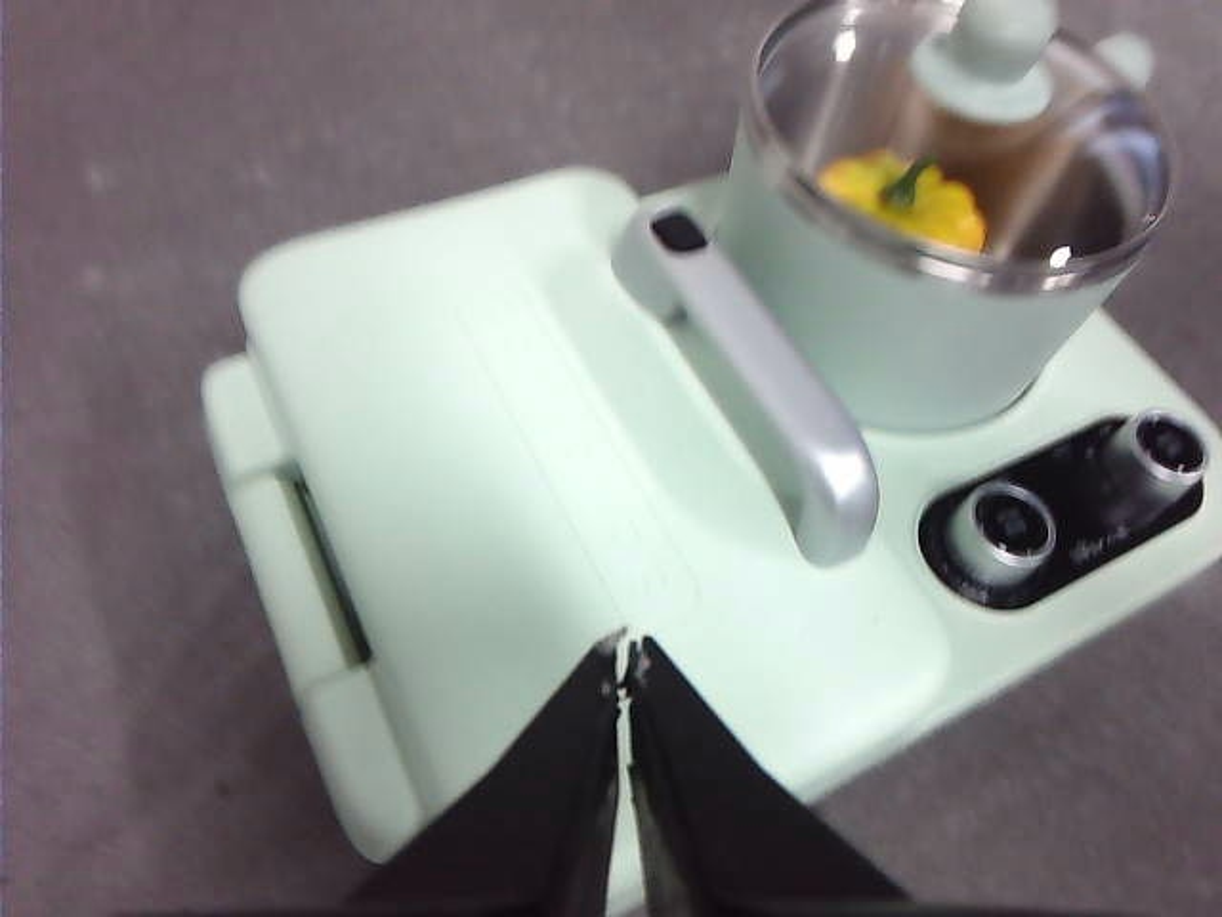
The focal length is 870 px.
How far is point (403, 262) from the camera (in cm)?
33.3
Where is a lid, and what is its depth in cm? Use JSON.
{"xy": [1028, 115], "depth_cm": 29.6}
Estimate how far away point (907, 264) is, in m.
0.28
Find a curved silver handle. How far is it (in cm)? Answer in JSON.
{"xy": [825, 482], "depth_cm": 26.0}
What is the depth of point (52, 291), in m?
0.42
